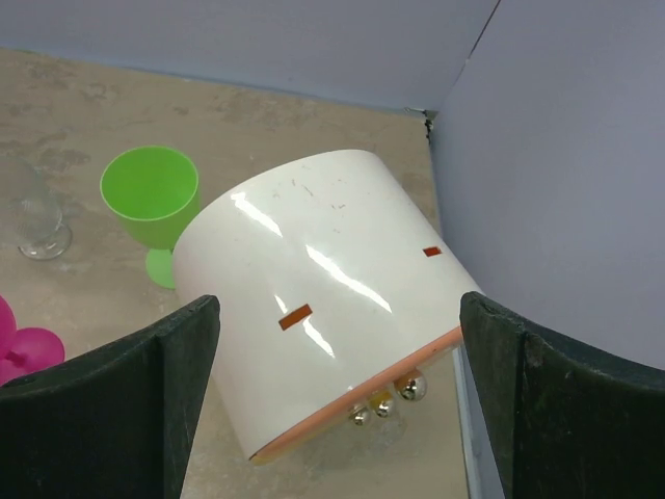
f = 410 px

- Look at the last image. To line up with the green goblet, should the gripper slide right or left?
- Left
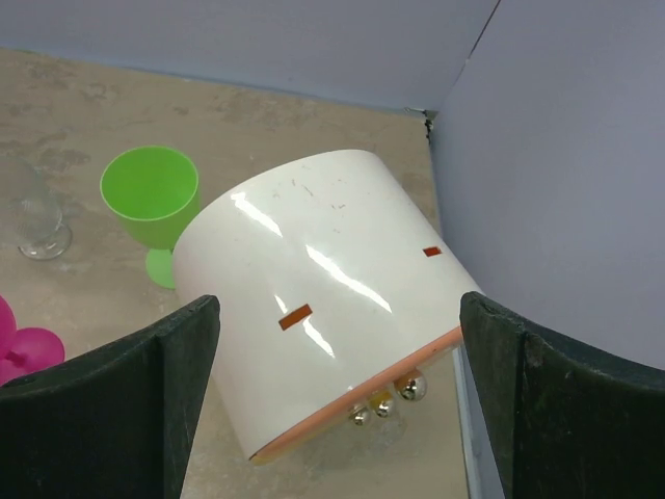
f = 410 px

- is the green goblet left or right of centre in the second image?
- Left
